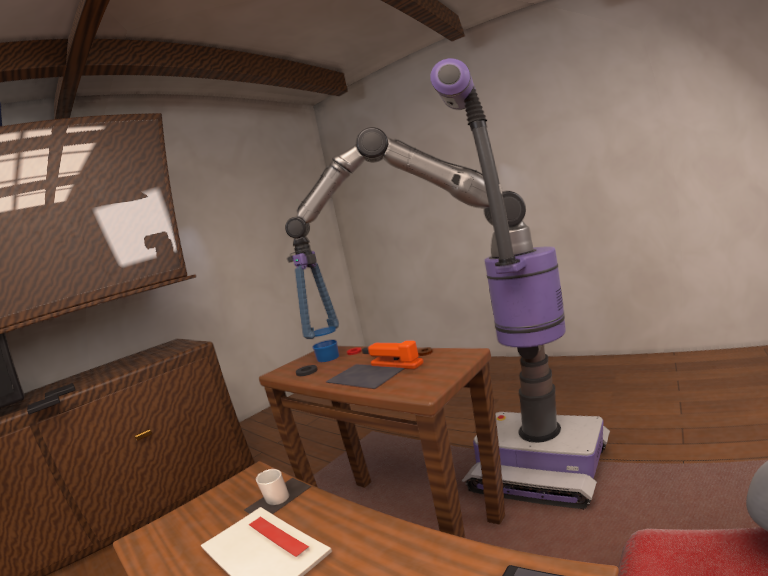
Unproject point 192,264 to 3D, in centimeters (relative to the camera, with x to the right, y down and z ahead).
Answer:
(-148.4, -18.2, 268.7)

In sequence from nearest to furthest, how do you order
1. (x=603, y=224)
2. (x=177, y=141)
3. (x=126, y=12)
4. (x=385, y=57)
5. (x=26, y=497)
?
(x=26, y=497), (x=126, y=12), (x=603, y=224), (x=177, y=141), (x=385, y=57)

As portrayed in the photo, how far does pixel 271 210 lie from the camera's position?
3313mm

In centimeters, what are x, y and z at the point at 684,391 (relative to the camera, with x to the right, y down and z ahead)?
(181.0, 62.3, 172.7)

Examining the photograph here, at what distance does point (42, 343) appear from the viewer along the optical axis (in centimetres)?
173.6

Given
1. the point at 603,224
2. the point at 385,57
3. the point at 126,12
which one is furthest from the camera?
the point at 385,57

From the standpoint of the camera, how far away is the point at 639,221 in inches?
87.71

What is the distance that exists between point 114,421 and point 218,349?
1.31 metres

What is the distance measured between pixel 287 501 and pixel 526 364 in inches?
41.19

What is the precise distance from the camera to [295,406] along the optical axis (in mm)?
1377

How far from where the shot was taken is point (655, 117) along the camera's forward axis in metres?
1.96

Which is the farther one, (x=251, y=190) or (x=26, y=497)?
(x=251, y=190)

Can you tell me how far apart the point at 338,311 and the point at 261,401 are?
1246mm

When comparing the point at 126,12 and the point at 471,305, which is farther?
the point at 471,305

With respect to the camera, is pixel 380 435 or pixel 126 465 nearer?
pixel 126 465

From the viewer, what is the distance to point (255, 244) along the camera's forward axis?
3.16 m

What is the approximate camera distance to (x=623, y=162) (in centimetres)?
219.6

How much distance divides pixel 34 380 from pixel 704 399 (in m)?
4.09

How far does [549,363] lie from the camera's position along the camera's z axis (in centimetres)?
275.0

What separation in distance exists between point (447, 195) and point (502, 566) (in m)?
2.84

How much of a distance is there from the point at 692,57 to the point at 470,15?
169.7 cm

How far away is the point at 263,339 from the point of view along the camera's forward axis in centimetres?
315.0

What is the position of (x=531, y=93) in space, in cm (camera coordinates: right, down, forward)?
(111.3, -146.7, 246.0)
